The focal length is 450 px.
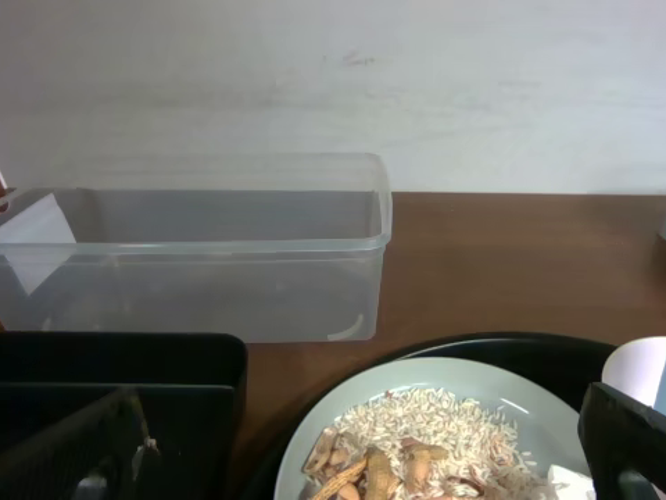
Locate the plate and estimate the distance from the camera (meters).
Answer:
(340,400), 0.291 meters

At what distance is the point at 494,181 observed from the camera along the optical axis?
601 mm

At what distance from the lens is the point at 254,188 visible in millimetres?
478

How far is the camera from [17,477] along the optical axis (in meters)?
0.065

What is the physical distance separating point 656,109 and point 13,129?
33.23 inches

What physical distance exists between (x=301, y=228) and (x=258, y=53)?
230mm

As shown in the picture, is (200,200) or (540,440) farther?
(200,200)

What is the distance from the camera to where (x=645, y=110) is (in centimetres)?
53.4

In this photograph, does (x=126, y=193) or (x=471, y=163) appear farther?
(x=471, y=163)

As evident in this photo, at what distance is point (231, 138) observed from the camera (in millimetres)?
611

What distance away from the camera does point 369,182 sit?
0.455 metres

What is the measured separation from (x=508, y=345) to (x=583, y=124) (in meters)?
0.374

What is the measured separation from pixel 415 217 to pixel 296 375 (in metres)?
0.289

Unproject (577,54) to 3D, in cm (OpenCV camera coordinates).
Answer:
(29.2, -23.3, 51.4)

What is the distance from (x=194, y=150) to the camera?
2.052 feet

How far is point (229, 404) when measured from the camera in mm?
318

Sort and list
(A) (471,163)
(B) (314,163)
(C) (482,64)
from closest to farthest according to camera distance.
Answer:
1. (B) (314,163)
2. (C) (482,64)
3. (A) (471,163)

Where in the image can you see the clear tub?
[185,243]

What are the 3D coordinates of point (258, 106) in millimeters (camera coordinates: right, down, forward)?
(-94, -184, 586)
